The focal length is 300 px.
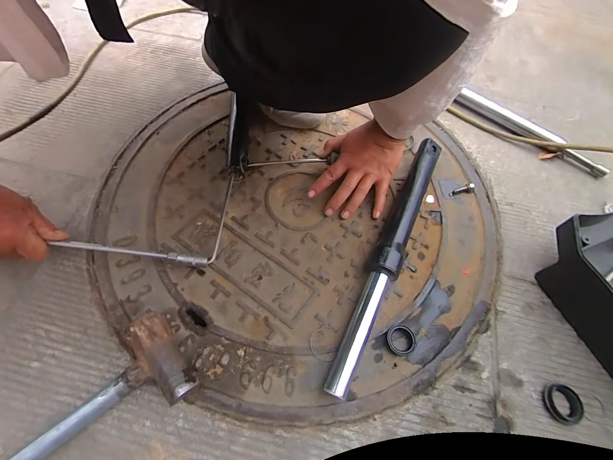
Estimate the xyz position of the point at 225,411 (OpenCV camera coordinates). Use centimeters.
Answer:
(-8.9, 19.9, 32.7)

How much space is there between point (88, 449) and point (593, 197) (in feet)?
2.604

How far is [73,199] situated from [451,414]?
0.579m

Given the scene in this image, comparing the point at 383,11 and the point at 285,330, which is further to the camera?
the point at 285,330

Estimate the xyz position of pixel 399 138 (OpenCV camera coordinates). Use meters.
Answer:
(0.135, -0.133, 0.432)

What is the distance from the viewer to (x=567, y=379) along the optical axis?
1.204ft

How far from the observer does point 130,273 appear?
39.9cm

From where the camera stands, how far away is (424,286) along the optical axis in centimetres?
41.4

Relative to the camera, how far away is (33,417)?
317mm

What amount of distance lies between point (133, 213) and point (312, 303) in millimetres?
296

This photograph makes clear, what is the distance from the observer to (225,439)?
12.40 inches

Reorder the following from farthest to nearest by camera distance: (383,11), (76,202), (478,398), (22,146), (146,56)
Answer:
(146,56) > (22,146) > (76,202) > (478,398) > (383,11)

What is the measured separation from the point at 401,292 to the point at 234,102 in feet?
1.338

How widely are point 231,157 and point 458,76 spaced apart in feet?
1.030

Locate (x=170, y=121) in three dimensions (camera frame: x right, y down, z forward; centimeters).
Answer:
(-24.2, -19.3, 53.0)

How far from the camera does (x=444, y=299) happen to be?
1.323 feet

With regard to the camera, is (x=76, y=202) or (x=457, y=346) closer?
(x=457, y=346)

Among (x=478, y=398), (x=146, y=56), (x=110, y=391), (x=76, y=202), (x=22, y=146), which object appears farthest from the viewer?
(x=146, y=56)

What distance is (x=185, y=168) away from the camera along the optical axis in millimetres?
485

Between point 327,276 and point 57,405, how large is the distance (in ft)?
1.105

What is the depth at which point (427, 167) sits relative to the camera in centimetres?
46.7

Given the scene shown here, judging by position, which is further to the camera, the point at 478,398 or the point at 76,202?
the point at 76,202

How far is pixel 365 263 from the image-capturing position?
1.391 ft
